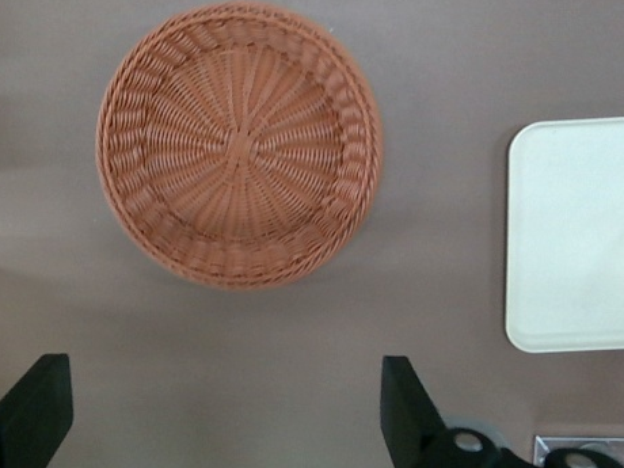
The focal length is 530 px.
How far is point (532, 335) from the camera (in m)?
0.61
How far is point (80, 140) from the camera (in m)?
0.60
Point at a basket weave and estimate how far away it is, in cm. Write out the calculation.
Position in the image: (240, 122)
Opposite edges: (238, 2), (238, 288)
Span in pixels = 288 - 2 = 286 px
Physical span: about 29.2 cm
Distance from the camera = focal length * physical span / span in pixels = 530 * 29.2 / 286 = 54.1 cm
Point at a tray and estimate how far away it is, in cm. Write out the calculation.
Position in the image: (586, 179)
Opposite edges: (602, 120), (602, 349)
Span in pixels = 349 - 120 = 229 px
Physical span: about 26.5 cm
Distance from the camera = focal length * physical span / span in pixels = 530 * 26.5 / 229 = 61.3 cm
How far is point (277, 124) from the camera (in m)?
0.57
